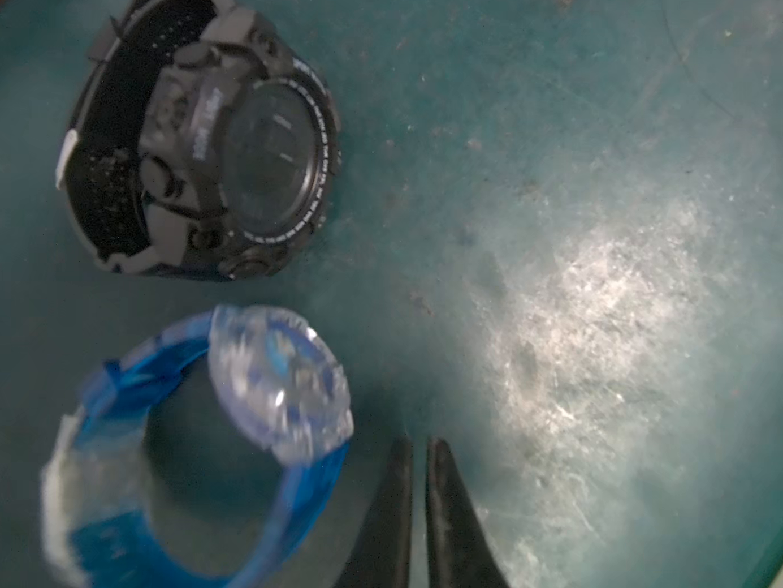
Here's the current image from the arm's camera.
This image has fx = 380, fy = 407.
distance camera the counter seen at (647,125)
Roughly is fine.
118 mm.
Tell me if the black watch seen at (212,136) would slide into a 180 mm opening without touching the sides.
Yes
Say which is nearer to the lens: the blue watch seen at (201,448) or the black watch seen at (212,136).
Looks like the black watch.
